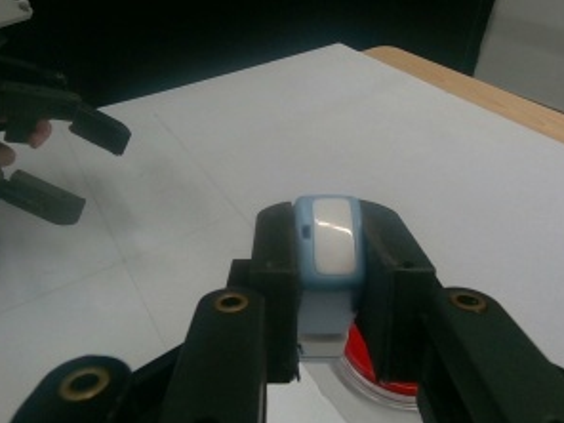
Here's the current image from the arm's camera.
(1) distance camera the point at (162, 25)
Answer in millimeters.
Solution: 603
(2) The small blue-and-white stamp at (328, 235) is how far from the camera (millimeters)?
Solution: 91
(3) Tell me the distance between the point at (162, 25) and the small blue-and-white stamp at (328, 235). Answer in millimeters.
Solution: 610
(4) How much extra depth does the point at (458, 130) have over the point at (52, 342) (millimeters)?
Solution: 162
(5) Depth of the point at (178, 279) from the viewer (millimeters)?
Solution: 278
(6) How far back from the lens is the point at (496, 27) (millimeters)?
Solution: 1508
